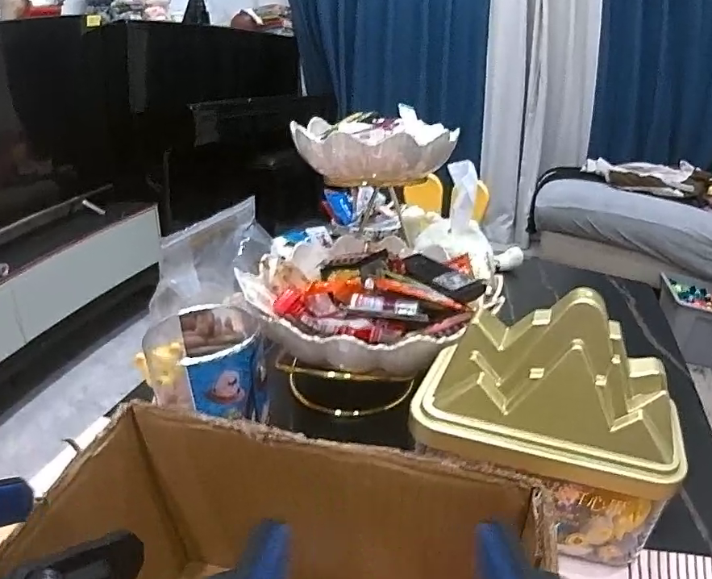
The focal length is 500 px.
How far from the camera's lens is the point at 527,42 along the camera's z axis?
7.170 feet

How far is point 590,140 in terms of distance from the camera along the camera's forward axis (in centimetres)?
226.8

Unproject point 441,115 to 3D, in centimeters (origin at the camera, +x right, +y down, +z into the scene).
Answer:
(41.9, -90.8, 243.0)

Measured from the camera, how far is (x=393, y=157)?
1.680ft

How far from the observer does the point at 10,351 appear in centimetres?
112.3

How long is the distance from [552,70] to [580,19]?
1.078ft

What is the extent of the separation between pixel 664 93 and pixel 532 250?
4.008 ft

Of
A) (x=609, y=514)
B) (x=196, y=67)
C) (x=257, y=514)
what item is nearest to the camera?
(x=257, y=514)

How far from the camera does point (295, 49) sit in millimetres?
2617

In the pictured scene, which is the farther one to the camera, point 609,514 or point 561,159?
point 561,159

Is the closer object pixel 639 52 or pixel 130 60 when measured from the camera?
pixel 130 60

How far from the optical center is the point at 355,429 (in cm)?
48.1

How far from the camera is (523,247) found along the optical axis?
2.30 metres

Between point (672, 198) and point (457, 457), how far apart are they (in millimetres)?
1928

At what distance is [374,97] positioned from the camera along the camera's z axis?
8.199 ft

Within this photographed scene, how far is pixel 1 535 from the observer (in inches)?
12.88

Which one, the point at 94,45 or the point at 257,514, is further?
the point at 94,45

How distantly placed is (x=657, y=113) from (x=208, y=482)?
260.2 centimetres

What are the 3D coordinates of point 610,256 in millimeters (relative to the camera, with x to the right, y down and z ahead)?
(917, -155, 1649)

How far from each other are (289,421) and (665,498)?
35.8 cm

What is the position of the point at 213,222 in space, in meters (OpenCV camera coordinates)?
(-0.171, -0.085, 0.582)

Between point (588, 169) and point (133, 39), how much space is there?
1.87m

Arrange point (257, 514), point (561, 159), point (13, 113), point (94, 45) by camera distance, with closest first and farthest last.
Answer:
point (257, 514) → point (13, 113) → point (94, 45) → point (561, 159)
